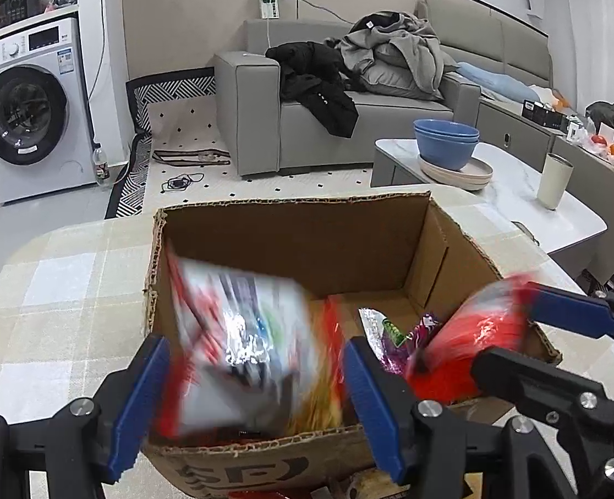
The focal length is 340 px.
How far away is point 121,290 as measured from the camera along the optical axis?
1.082ft

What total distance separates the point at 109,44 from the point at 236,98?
0.73 m

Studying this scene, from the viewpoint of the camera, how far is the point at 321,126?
5.121 ft

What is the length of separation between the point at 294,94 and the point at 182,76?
1.02 metres

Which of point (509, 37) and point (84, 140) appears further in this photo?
point (509, 37)

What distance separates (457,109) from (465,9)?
5.054 ft

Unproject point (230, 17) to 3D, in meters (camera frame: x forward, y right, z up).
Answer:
(1.881, -0.458, 1.598)

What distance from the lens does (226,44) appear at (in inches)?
77.85

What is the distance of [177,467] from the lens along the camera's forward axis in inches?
4.53

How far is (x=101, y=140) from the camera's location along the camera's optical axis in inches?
56.94

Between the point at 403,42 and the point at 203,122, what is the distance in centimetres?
146.3

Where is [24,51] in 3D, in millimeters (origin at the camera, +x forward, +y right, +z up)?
(973, -1294, 980)

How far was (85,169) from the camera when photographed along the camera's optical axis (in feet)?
4.82

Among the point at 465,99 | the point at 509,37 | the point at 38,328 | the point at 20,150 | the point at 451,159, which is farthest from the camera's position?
the point at 509,37

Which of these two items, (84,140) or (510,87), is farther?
(510,87)

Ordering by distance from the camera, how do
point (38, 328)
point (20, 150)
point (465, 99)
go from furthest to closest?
1. point (465, 99)
2. point (20, 150)
3. point (38, 328)

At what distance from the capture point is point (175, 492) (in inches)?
7.01

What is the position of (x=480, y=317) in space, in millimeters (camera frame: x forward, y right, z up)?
(154, 90, -34)

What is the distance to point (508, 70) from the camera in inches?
107.05

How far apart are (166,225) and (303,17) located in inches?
97.74

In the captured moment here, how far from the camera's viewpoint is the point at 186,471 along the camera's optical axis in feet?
0.40

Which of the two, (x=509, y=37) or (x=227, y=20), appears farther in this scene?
(x=509, y=37)

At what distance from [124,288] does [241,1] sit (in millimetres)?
2319
